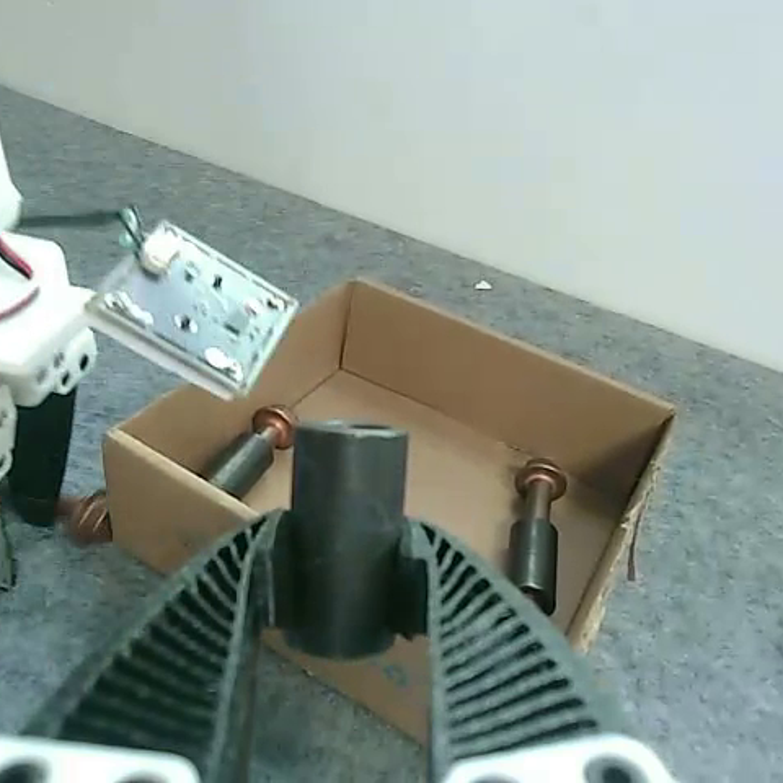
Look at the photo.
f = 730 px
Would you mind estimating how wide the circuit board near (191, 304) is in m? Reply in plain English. From the image, the width of the circuit board near (191, 304) is estimated at 0.040 meters.
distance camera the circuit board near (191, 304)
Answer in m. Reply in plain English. The circuit board near (191, 304) is at a depth of 0.171 meters.
